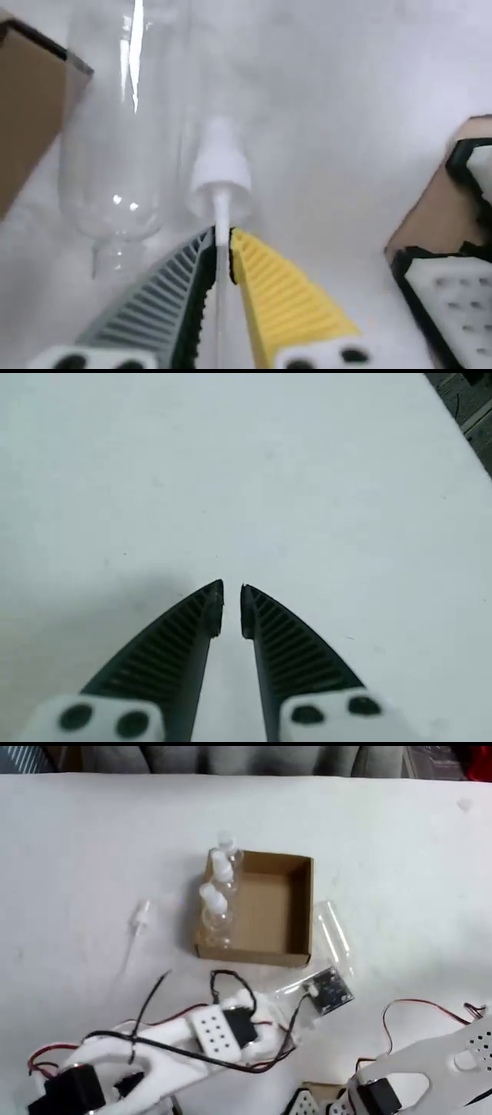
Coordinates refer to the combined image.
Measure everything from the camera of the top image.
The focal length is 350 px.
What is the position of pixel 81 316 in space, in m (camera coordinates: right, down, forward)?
(-0.071, 0.057, 0.151)

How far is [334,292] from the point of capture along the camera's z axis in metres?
0.150

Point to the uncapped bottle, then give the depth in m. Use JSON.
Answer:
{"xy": [116, 161], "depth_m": 0.154}

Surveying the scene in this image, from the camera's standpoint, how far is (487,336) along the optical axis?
0.132 metres

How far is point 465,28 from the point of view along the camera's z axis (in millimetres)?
157

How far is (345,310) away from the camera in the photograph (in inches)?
5.91

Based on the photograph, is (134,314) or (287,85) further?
(287,85)

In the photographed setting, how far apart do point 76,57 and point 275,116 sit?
0.308 ft

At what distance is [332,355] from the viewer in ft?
0.243

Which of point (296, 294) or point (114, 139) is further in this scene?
point (114, 139)

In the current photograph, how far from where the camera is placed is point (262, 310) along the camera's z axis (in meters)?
0.091

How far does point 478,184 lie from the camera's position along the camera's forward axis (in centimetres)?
14.6

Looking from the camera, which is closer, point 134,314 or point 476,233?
point 134,314

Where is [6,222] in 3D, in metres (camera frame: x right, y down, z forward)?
(-0.107, 0.017, 0.154)

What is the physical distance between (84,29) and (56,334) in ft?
0.445

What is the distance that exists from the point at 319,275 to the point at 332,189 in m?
0.038

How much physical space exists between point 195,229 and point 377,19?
12.5 cm

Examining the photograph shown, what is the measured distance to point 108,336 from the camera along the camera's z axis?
0.260 ft
